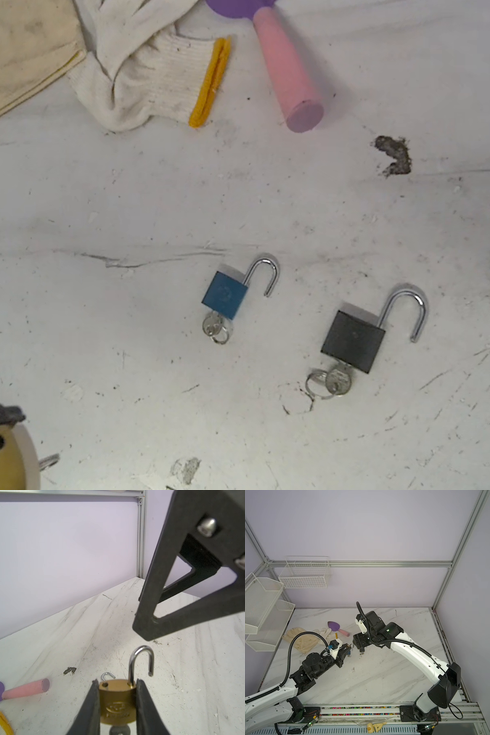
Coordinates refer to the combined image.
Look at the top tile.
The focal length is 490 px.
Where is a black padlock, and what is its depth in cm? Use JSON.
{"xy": [353, 338], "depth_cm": 30.9}
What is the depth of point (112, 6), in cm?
40.2
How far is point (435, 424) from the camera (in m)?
0.299
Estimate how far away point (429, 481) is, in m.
0.294
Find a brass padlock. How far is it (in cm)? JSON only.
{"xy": [6, 482], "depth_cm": 12.8}
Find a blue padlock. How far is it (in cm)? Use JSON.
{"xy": [226, 293], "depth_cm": 33.8}
